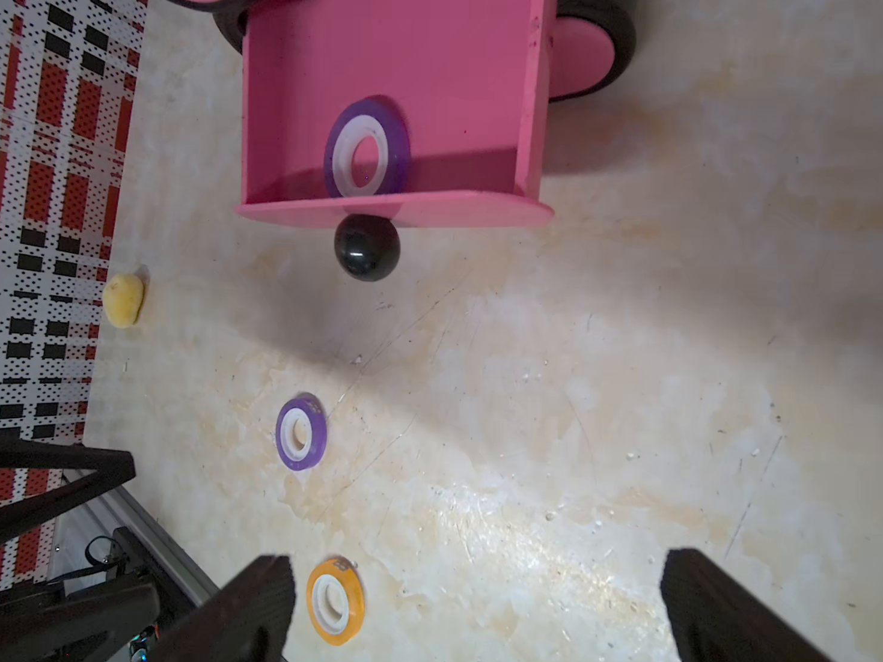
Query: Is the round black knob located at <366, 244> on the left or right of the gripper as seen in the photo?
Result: left
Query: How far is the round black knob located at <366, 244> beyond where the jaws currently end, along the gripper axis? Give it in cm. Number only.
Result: 12.4
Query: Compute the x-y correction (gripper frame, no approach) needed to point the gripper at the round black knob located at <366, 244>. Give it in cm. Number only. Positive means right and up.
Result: [-4.9, 4.8]
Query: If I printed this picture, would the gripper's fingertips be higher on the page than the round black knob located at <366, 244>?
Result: no
